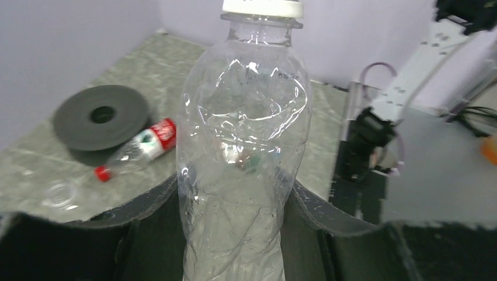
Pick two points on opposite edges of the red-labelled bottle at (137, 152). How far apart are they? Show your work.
Physical size ≈ 6.6 cm
Edges: (129, 141), (147, 165)
Size in pixels = √((147 - 129)² + (165 - 141)²) = 30 px
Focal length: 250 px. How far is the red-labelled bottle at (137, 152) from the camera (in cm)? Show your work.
Depth = focal length × physical size / size in pixels = 250 × 6.6 / 30 = 55.0 cm
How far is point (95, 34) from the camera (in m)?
0.69
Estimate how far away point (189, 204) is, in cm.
10.0
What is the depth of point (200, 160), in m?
0.10
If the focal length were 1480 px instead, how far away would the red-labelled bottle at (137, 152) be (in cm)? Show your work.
Depth = focal length × physical size / size in pixels = 1480 × 6.6 / 30 = 325.6 cm
